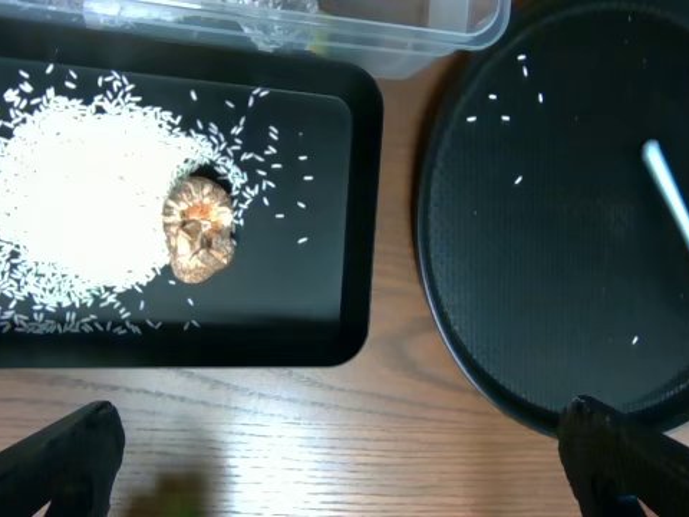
Is the shallow black rectangular tray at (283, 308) left or right of the gripper, and by how much?
A. 1.6 inches to the right
B. 1.6 inches to the left
B.

Along the tool's pointing axis, how far past the tip is the shallow black rectangular tray?
A. 12.9 inches
B. 8.0 inches
B.

